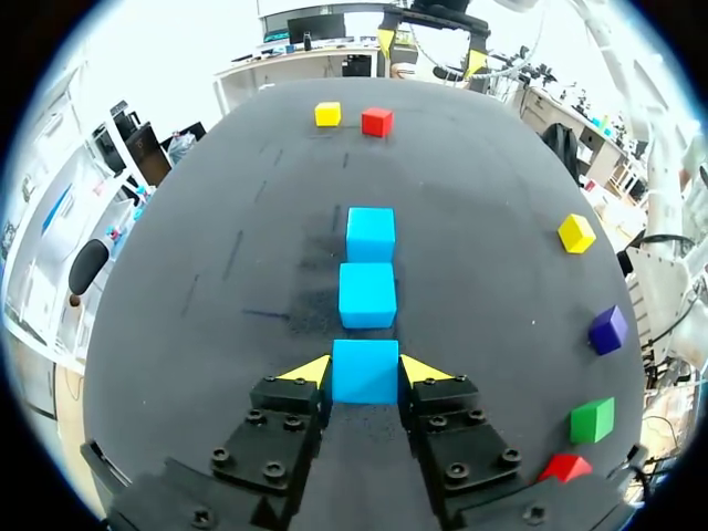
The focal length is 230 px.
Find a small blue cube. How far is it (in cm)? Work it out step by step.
Position in the image: (370, 226)
Edges: (346, 235), (395, 235)
Apparent size = 395 − 346 = 49 px
True size ≈ 3.1 cm
Depth = focal length × true size ÷ apparent size = 230 × 3.1 ÷ 49 = 14.6 cm
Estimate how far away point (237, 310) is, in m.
0.149
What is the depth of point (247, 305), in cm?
15.1
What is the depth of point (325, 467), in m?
0.098
